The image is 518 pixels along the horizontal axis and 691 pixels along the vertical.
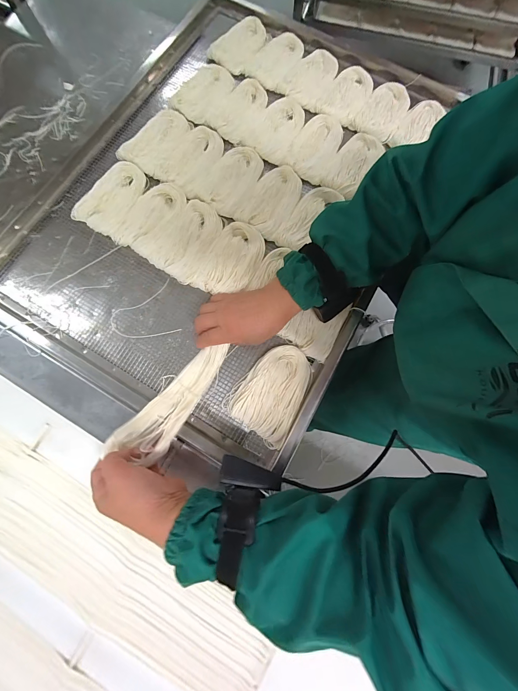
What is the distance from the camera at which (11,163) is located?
509 mm

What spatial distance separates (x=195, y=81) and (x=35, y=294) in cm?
50.5

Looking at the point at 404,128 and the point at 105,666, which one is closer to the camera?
the point at 105,666

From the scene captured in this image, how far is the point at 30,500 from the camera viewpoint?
415 millimetres

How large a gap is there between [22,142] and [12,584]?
722mm

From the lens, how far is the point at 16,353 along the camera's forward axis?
44.5cm

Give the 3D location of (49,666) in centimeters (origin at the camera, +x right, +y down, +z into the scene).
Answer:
(-25.7, 38.6, 39.3)

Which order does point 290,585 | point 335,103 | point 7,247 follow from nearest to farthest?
point 290,585 → point 7,247 → point 335,103

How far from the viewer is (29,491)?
0.416 meters

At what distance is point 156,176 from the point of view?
500 mm

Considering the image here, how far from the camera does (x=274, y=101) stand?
1.752 ft

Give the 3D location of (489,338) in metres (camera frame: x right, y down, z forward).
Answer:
(0.186, -0.009, 0.239)

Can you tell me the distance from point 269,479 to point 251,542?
0.214 ft

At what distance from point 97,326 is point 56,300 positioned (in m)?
0.084

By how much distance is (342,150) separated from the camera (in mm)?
515

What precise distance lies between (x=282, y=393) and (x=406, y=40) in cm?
149.6

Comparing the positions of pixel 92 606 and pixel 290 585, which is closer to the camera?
pixel 290 585

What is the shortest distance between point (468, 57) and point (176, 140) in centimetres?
127.9

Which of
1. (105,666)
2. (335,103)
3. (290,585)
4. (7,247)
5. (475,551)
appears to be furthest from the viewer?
(335,103)

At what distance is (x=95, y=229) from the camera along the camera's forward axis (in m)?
0.478

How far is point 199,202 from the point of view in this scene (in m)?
0.489

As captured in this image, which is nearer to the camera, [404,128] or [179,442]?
[179,442]

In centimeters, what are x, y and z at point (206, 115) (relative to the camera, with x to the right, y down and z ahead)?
(-10.3, -45.2, 52.1)
